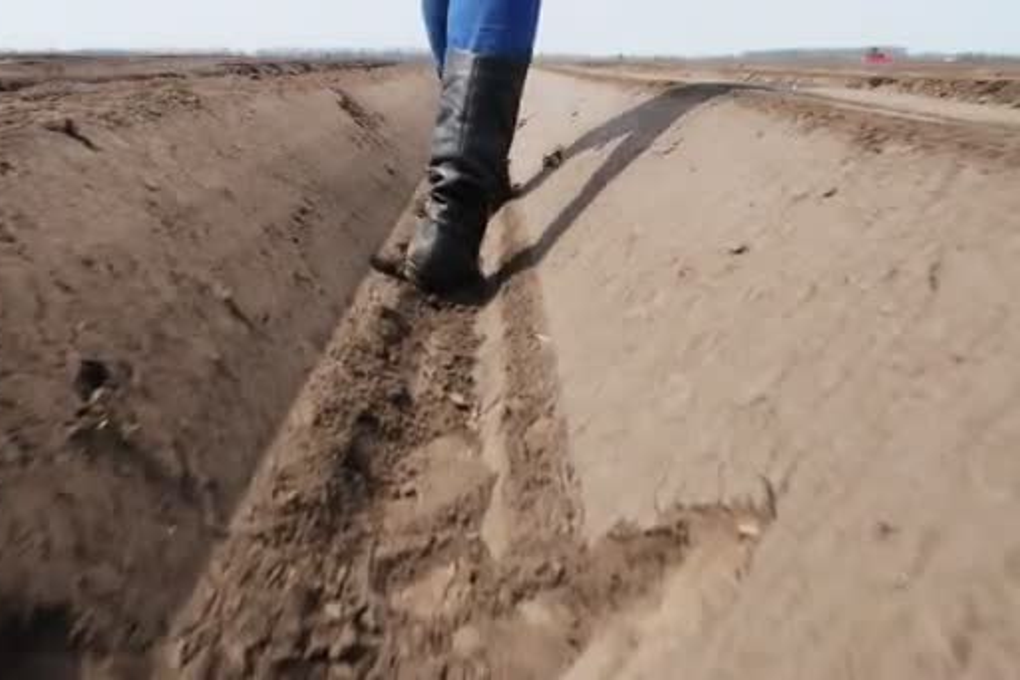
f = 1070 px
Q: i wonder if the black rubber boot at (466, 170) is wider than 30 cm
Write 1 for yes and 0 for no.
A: 0
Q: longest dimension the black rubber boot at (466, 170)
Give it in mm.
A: 380 mm
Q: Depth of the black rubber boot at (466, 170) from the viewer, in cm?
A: 168.0 cm
